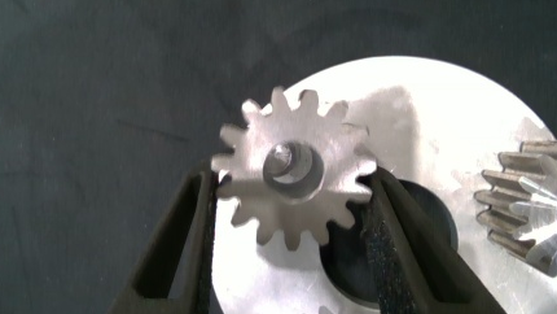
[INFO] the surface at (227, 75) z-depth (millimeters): 167
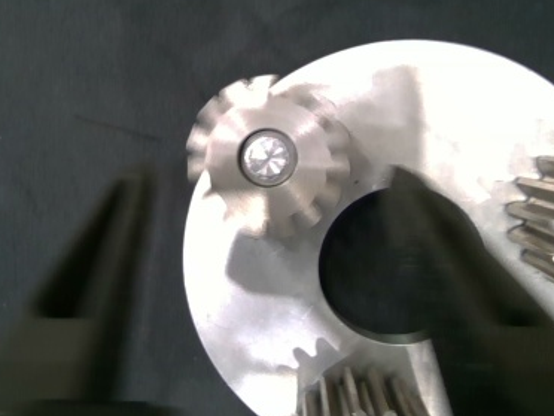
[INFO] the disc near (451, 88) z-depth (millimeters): 149
